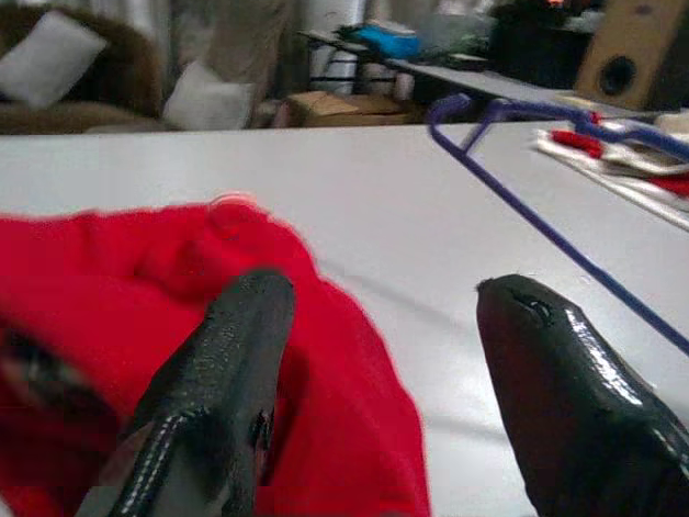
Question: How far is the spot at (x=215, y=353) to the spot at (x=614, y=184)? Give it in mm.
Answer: 730 mm

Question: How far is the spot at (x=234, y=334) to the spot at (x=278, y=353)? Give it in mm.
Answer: 20 mm

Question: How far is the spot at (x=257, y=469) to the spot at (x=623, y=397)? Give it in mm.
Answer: 57 mm

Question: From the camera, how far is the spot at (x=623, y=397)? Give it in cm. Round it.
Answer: 6 cm

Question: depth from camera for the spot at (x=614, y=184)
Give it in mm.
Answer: 652 mm

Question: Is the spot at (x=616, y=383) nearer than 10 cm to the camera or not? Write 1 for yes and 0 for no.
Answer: 1

